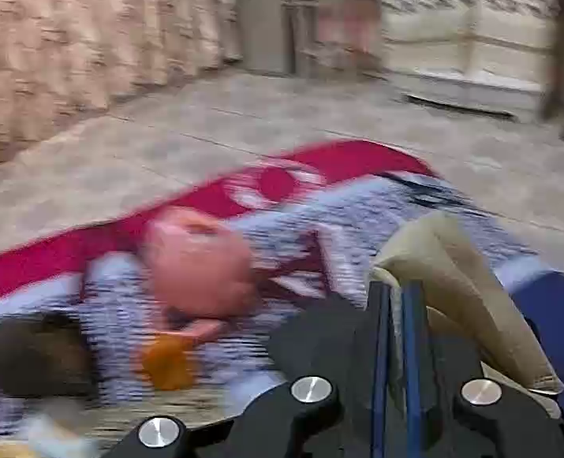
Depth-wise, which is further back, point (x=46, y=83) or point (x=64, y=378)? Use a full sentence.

Given point (x=46, y=83) and point (x=64, y=378), the farther one from the lens is point (x=46, y=83).

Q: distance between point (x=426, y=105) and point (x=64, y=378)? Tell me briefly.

The real-world distance between point (x=426, y=105) and point (x=64, y=378) is approximately 2.09m.

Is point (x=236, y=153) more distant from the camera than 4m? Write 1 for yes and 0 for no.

0

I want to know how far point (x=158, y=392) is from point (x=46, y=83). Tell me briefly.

A string stretched from point (x=158, y=392) to point (x=46, y=83) would measure 2.34m.

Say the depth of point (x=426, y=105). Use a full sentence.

Seen from the camera, point (x=426, y=105) lies at a depth of 2.10m.

